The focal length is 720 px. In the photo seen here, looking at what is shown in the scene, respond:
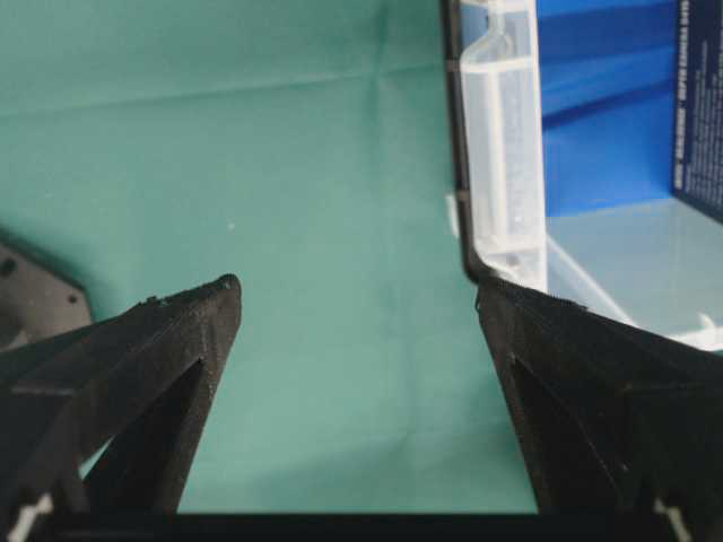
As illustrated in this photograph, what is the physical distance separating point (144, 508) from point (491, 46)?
0.196 m

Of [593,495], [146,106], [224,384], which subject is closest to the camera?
[593,495]

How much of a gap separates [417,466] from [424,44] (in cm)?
28.4

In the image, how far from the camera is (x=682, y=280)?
0.342 meters

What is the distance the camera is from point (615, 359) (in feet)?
0.346

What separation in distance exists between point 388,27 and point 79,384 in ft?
1.101

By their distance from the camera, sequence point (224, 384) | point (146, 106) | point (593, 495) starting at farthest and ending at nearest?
point (224, 384) > point (146, 106) > point (593, 495)

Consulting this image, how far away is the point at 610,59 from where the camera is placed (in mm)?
397

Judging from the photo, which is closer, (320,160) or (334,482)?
(320,160)

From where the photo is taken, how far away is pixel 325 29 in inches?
15.48

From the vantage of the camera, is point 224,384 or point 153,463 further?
point 224,384

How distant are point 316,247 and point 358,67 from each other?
4.31 inches

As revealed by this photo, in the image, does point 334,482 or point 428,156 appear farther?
point 334,482

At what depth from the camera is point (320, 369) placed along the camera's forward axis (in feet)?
1.539

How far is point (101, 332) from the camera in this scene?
0.402ft

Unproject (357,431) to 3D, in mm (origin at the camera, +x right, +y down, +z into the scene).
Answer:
(5, 113, 489)

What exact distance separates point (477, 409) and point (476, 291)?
8.8 centimetres

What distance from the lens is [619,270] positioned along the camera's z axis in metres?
0.358

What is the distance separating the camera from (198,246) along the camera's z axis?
43.3 cm

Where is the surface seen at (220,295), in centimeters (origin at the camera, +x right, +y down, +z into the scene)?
(-2.8, 0.6, 15.5)

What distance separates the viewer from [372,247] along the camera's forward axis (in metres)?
0.441

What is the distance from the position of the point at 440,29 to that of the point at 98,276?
0.247 metres

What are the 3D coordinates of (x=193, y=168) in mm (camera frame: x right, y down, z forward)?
(-90, -56, 416)
